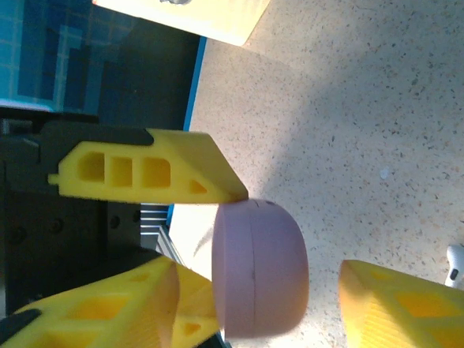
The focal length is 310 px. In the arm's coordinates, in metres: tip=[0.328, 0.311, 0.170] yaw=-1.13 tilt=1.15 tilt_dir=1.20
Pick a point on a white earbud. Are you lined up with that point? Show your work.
White earbud: at (462, 259)
Spot straight below the gripper: (258, 276)
Gap right in the image ≈ -0.010 m, ignoring height (the point only appears right of the landing spot because of the viewpoint)
Gap up in the image ≈ 0.000 m
Image right, in the arm's axes = (cos(yaw), sin(yaw)) = (cos(-1.13), sin(-1.13)) = (0.427, -0.904)
Image up, in the arm's axes = (-sin(yaw), cos(yaw)) = (0.904, 0.427)
Move = gap right · image right + gap up · image up = -0.010 · (0.427, -0.904) + 0.000 · (0.904, 0.427) = (-0.004, 0.009) m
Goal = tip + move = (0.328, 0.311) + (-0.004, 0.009) = (0.324, 0.320) m
Distance to move = √((-0.004)² + 0.009²) = 0.010 m
Lined up (within 0.02 m)? 0.010 < 0.02, so yes
